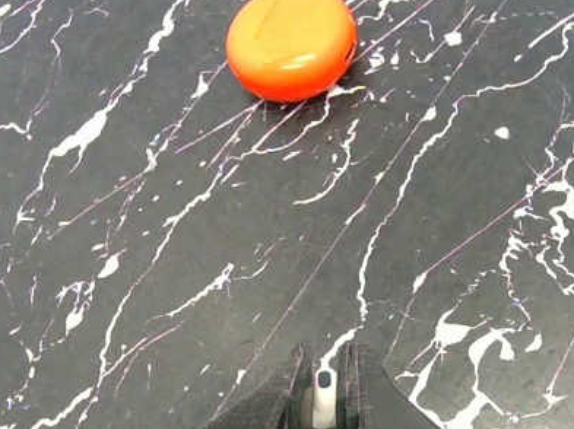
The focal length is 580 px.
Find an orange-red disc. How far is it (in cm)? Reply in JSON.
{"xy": [294, 35], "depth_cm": 20.7}
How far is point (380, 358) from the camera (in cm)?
17.2
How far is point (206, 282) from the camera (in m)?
0.196
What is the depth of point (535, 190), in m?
0.184
